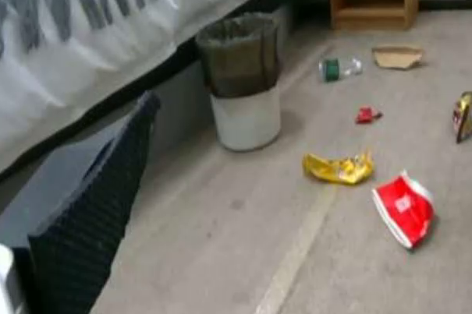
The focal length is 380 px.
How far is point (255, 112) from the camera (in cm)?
108.6
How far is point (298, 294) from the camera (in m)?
0.699
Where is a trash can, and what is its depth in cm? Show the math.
Position in the image: (237, 48)
Opposite edges: (210, 91), (278, 75)
Size in pixels = sqrt((278 - 210)^2 + (91 - 75)^2) = 70 px
Physical size ≈ 19.1 cm
Depth = focal length * physical size / size in pixels = 380 * 19.1 / 70 = 103.7 cm
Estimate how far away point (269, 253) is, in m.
0.793
